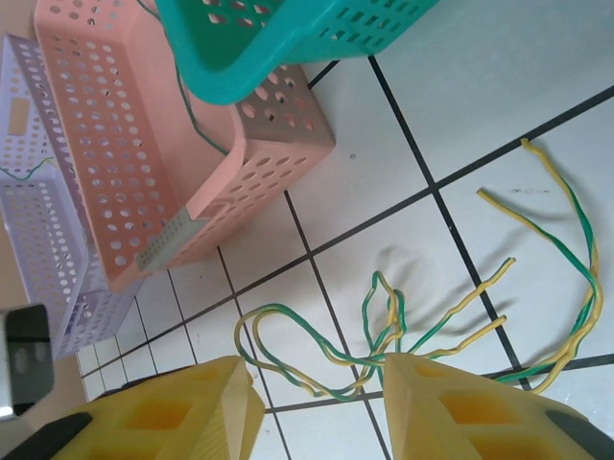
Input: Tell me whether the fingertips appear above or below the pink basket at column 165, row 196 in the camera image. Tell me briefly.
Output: In the camera image, the fingertips are below the pink basket at column 165, row 196.
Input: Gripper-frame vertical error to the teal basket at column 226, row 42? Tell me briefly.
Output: Move 7 centimetres up.
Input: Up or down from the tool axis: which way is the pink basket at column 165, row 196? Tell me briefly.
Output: The gripper should go down.
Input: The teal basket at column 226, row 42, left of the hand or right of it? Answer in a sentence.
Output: The side of the gripper that the teal basket at column 226, row 42 is on is the left.
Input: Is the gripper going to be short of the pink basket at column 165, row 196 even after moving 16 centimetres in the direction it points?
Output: Yes.
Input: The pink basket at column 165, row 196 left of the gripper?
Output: Yes.
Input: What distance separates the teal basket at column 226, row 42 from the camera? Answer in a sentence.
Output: The teal basket at column 226, row 42 appears at a camera distance of 17 centimetres.
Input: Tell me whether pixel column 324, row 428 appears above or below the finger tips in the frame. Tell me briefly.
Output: Pixel column 324, row 428 appears below the finger tips in the frame.
